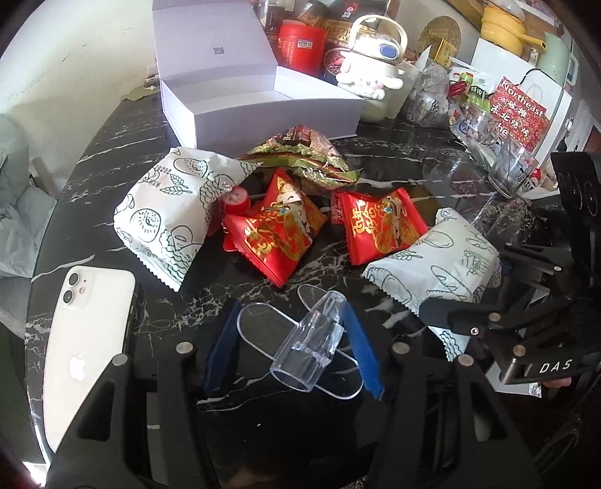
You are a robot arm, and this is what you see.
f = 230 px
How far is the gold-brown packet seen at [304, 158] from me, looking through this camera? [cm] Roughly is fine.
It's about 17 cm away.
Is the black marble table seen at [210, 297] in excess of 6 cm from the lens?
Yes.
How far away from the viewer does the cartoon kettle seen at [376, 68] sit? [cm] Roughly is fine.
26 cm or so.
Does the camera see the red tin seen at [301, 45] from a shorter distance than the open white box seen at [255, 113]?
No.
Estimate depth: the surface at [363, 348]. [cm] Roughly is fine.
About 8 cm.
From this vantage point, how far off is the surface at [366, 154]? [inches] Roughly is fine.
The surface at [366, 154] sits about 11 in away.
